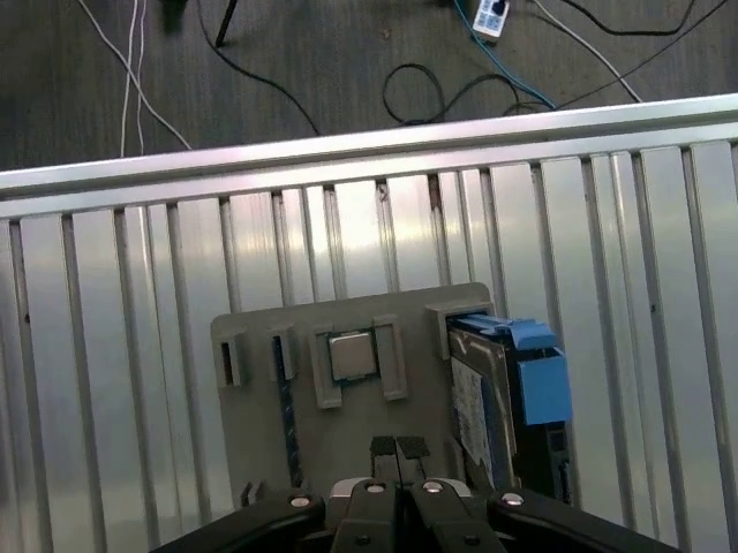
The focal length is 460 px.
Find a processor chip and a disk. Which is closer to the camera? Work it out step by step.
Processor chip: at (352, 356), depth ≈ 32.7 cm
Disk: at (479, 403), depth ≈ 24.1 cm
Comparison: 24.1 < 32.7
Answer: disk
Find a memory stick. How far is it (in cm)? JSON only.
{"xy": [286, 403], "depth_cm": 31.9}
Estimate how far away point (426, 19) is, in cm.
121.2
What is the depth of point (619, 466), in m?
0.349
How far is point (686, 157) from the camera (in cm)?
35.7
